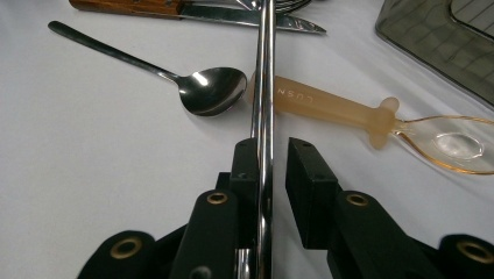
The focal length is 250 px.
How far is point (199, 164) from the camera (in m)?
0.139
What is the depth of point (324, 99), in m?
0.137
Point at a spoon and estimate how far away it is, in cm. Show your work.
Pixel: (450, 138)
Endpoints: (379, 148), (390, 98)
Span in the image = √((390 − 379)² + (148 − 98)²) = 51 px
Physical span ≈ 2.8 cm
Distance = focal length × physical span / span in the image = 250 × 2.8 / 51 = 13.7 cm
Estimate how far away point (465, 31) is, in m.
0.126
